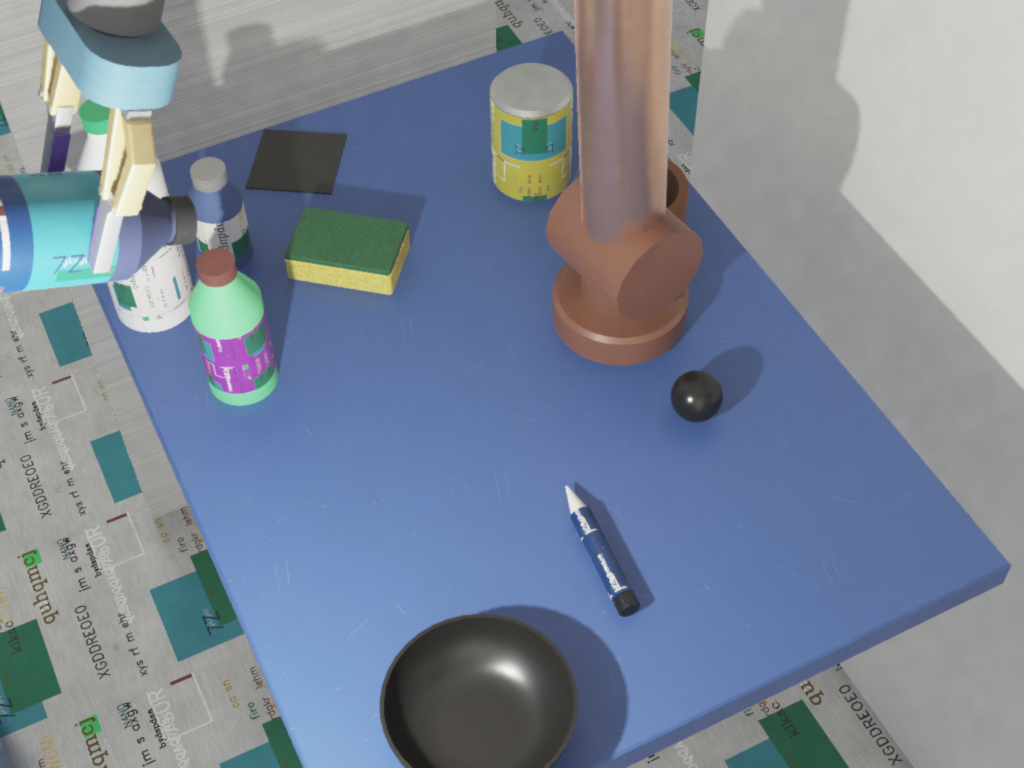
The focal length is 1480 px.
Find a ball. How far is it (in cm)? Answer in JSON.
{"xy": [696, 396], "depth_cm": 118.2}
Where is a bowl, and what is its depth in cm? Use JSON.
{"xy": [479, 696], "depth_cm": 105.6}
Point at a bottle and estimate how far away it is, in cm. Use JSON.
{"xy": [64, 229], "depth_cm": 82.4}
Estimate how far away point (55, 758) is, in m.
1.88
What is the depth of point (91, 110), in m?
1.13
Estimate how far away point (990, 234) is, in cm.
131.4
